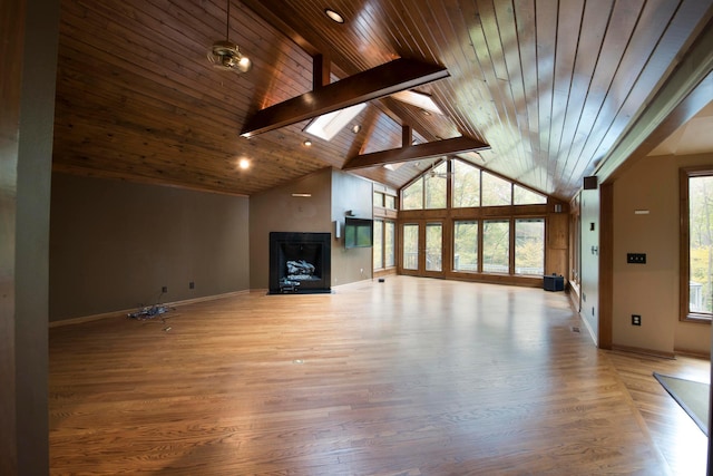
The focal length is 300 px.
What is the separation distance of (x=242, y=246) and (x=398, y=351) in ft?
15.6

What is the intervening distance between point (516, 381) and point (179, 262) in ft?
19.0

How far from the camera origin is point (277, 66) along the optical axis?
3820 mm

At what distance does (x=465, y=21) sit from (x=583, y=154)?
267 centimetres

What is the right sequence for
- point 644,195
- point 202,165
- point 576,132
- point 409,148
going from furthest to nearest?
1. point 409,148
2. point 202,165
3. point 644,195
4. point 576,132

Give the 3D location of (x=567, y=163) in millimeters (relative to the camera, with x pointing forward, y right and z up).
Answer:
(4125, 2946, 1042)

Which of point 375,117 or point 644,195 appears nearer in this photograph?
point 644,195

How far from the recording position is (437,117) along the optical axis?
492cm

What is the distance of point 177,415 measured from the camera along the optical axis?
2.23m

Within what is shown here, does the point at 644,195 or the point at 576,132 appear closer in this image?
the point at 576,132

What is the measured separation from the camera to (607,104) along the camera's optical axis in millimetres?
2145

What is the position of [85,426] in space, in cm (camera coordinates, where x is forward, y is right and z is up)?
(208, -191, -133)

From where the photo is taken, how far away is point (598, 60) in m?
1.63

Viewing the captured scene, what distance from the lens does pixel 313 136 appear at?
5.69m

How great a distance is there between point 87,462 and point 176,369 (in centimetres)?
124

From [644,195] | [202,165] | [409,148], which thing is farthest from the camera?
[409,148]

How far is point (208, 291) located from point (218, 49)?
5.05 m

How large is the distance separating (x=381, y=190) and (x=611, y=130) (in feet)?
22.6

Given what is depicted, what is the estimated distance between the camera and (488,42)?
189 cm

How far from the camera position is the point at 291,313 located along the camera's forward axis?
5.16 meters

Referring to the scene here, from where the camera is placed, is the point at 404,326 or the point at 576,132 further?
the point at 404,326

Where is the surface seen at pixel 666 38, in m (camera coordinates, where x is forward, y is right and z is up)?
(1.32, 1.39, 0.89)

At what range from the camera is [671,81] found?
1.66m
